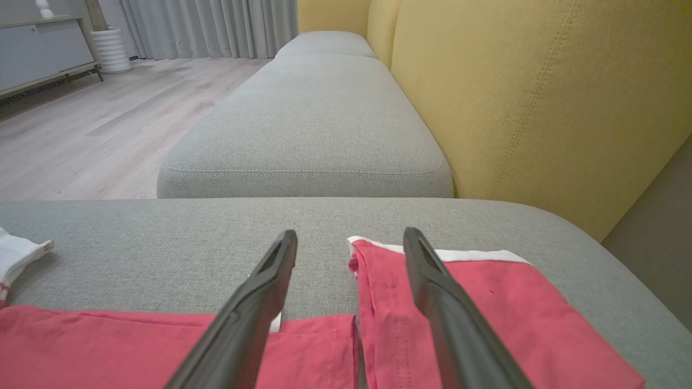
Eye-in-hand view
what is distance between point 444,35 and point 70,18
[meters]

Around 2.84 m.

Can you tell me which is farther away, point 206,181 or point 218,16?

Point 218,16.

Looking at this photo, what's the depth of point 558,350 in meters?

Around 0.16 m.

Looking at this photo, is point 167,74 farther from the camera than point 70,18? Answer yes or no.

Yes.

